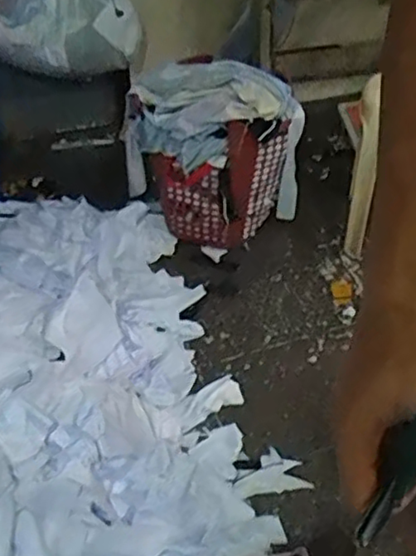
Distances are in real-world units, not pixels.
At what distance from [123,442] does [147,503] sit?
117 mm

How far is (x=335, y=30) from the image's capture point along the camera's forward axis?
216.9 cm

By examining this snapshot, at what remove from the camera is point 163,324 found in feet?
5.061

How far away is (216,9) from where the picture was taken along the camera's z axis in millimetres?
2173

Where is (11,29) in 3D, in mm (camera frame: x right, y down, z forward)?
(-527, -668, 1744)

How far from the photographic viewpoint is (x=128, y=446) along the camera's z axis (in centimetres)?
118.4

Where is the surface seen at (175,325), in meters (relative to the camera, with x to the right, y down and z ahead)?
(-0.079, 0.117, 1.549)

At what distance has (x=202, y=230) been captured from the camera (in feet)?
5.704

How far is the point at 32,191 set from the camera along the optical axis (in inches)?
79.25

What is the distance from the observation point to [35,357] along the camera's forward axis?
1.231 metres

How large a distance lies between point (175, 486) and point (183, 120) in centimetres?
88.2

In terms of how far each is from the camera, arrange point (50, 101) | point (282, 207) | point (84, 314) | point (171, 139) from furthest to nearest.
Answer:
point (50, 101) > point (282, 207) > point (171, 139) > point (84, 314)

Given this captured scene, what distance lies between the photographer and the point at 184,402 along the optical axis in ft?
4.469

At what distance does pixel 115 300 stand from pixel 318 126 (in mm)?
999

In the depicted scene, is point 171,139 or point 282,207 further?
point 282,207

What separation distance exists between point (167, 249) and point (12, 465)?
0.871m

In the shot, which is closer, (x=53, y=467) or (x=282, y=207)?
(x=53, y=467)

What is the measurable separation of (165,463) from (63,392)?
0.246 m

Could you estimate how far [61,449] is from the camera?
1079mm

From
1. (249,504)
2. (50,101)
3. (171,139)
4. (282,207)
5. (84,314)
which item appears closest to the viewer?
(249,504)

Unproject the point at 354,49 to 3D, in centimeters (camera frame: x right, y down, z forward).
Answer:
(51.6, -80.5, 218.7)

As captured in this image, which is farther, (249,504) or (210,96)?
(210,96)

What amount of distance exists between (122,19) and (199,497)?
140.6cm
